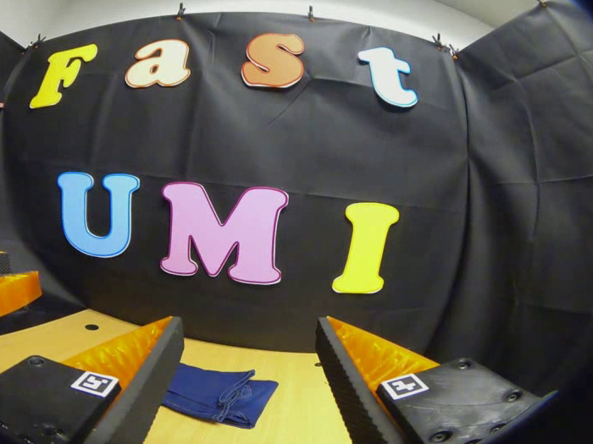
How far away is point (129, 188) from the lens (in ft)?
2.37

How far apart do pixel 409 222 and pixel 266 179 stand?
17.85 inches

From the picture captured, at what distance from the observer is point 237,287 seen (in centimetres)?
79.9

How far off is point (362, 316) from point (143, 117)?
3.302ft

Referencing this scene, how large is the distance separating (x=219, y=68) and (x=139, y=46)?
1.221 feet

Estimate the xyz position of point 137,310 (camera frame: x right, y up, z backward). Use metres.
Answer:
(-0.524, -0.364, -0.770)

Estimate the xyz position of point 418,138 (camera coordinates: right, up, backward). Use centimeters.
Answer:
(39.8, 28.7, -76.8)

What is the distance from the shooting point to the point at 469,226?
78.5 cm

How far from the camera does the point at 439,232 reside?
2.595 ft

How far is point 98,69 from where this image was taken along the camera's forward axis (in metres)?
0.63

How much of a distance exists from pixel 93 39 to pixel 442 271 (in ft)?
5.33

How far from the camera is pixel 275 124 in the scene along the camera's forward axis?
0.73m

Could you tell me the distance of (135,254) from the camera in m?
0.75

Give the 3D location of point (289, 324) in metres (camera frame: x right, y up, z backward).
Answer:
(-0.011, -0.374, -0.818)

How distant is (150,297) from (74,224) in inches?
15.16

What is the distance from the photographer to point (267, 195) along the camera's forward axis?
29.06 inches

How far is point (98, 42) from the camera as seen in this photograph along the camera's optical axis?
60.6 centimetres

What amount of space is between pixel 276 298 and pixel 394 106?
2.541ft
